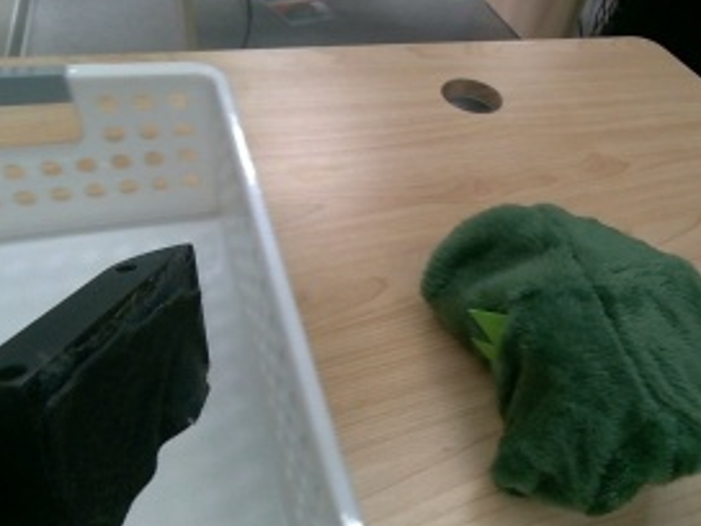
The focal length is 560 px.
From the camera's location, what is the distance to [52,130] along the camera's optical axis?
0.35 metres

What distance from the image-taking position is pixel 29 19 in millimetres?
1770

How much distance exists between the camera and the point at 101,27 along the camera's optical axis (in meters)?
1.78

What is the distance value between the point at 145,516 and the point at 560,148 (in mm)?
341

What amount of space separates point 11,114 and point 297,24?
1.67 m

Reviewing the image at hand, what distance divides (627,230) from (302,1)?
1922mm

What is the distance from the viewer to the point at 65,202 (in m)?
0.29

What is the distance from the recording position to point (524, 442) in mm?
200

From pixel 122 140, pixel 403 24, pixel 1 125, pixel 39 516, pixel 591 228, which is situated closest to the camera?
pixel 39 516

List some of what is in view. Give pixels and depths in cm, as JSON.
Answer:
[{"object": "toy", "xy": [591, 354], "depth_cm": 19.4}]

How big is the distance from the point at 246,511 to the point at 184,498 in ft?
0.08

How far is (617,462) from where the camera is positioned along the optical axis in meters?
0.18

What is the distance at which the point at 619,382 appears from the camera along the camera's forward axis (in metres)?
0.19

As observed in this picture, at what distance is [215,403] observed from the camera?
0.24 m

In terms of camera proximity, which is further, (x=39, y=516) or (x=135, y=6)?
(x=135, y=6)

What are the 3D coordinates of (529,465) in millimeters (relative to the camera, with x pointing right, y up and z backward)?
(66, -74, -199)

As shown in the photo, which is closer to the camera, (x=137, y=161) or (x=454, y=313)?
(x=454, y=313)

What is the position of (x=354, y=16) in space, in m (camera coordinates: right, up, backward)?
(0.018, 0.864, -1.961)
